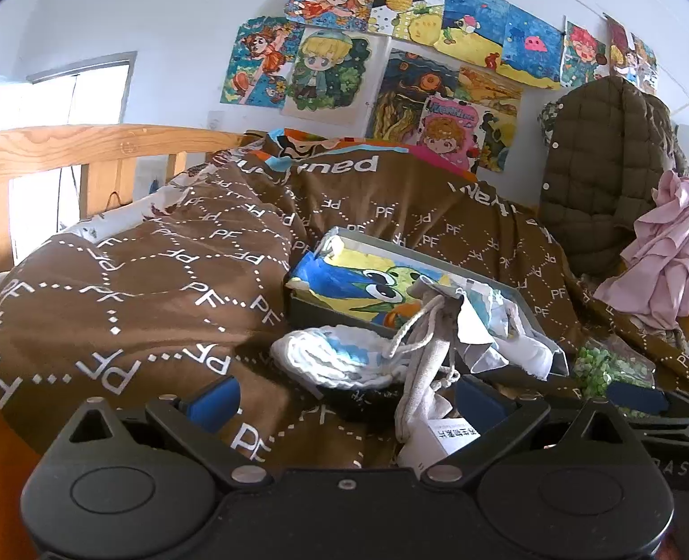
camera-to-bright blue-yellow cartoon cloth @ (353, 285) distance	0.47 m.
straight-line distance the bright blue-yellow cartoon cloth @ (353, 285) to pixel (575, 98)	0.95 m.
distance from camera to pixel (575, 78)	0.93 m.
